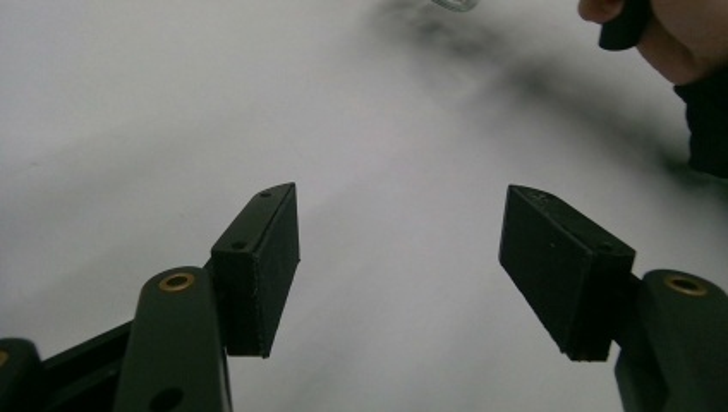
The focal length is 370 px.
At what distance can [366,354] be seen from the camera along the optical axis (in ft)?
0.516

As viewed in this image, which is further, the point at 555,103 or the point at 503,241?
the point at 555,103

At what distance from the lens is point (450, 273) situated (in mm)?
188

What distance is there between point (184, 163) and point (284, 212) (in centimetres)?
11.7

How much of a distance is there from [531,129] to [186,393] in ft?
0.893

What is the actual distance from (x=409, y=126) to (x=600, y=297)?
0.177 m

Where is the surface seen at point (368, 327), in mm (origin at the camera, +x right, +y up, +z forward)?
(2, -53, 164)

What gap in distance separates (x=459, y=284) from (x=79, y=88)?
217 mm

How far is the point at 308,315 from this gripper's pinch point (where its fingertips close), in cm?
7.4

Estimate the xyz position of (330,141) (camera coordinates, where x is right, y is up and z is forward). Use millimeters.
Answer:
(-19, 37, 213)

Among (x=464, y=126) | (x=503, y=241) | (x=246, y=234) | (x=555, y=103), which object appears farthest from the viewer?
(x=555, y=103)

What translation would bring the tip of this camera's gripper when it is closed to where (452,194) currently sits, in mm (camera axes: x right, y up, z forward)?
(41, 9, 103)

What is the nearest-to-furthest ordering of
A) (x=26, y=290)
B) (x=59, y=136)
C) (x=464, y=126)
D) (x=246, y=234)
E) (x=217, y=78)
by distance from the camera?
(x=246, y=234)
(x=26, y=290)
(x=59, y=136)
(x=217, y=78)
(x=464, y=126)

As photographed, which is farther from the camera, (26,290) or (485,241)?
(485,241)

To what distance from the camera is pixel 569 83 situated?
0.310m

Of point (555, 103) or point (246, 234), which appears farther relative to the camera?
point (555, 103)

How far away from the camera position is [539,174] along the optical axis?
0.244 meters

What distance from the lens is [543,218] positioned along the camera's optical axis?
0.283 feet

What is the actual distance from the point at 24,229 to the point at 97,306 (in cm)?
4.6

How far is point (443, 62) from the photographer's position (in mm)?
280

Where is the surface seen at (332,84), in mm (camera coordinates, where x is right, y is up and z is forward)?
(-20, 77, 237)

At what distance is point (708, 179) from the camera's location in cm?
29.0

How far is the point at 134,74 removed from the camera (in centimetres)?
20.2

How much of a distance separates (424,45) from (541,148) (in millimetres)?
116

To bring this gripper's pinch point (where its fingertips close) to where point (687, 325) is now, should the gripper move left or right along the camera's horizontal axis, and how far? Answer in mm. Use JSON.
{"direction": "right", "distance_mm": 41}

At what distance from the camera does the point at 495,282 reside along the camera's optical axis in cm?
19.2

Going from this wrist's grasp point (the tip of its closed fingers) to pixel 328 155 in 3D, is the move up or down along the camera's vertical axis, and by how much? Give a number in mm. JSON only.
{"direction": "up", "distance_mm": 30}
